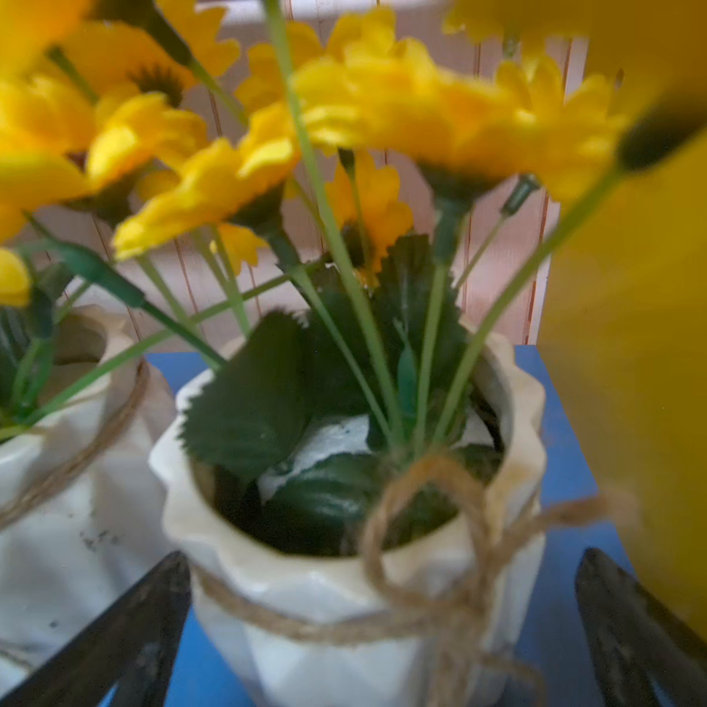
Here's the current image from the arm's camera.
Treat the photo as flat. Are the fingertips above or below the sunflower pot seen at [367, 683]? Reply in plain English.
The fingertips appear above the sunflower pot seen at [367, 683] in the photo.

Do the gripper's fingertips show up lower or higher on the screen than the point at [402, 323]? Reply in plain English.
The gripper's fingertips are lower in the camera image.

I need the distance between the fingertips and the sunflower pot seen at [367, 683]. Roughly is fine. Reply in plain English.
Looks like 2 centimeters.

